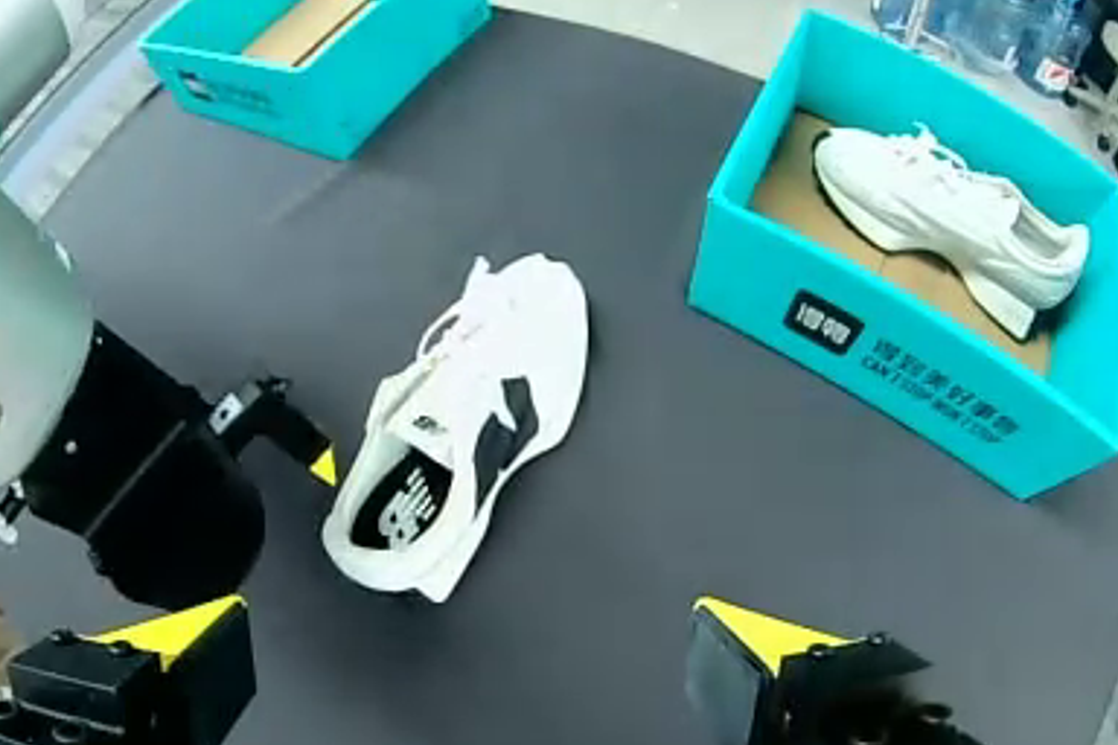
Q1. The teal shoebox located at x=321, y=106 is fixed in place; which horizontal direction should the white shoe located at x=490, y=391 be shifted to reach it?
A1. left

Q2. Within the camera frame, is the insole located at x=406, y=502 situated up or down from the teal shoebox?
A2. down

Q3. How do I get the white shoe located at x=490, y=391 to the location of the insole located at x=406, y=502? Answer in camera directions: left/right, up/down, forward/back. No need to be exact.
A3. left 6 centimetres, down 8 centimetres, forward 2 centimetres

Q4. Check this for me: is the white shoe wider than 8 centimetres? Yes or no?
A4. yes

